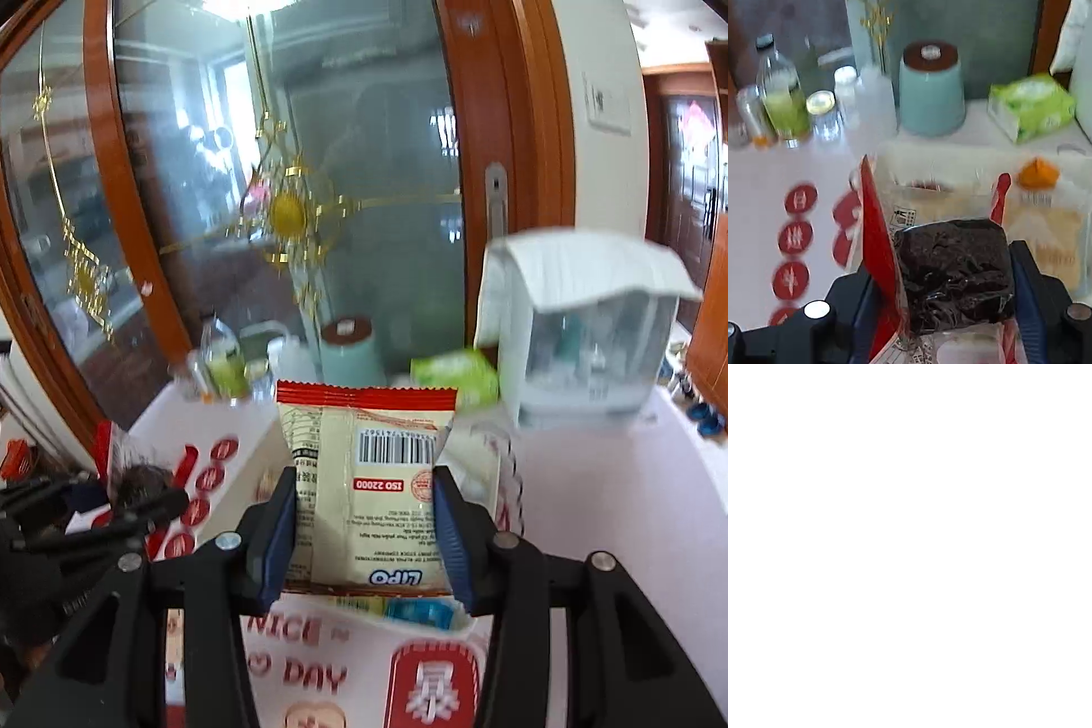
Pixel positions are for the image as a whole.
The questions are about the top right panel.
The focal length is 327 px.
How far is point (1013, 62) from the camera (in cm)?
61.8
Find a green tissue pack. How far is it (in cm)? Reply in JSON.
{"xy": [1030, 108], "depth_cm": 51.2}
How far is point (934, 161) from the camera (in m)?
0.432
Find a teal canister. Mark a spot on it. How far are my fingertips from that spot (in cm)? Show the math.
Where the fingertips would meet: pixel (942, 252), depth: about 13.1 cm
Teal canister: pixel (932, 89), depth: about 48.8 cm
Ahead = object depth - fingertip depth = 48.8 - 13.1 = 35.7 cm
Right of the fingertips: about -1.5 cm
Down from the fingertips: about -15.2 cm
Distance = sqrt(ahead^2 + right^2 + down^2) = sqrt(35.7^2 + (-1.5)^2 + (-15.2)^2) = 38.8 cm
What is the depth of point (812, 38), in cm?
51.1
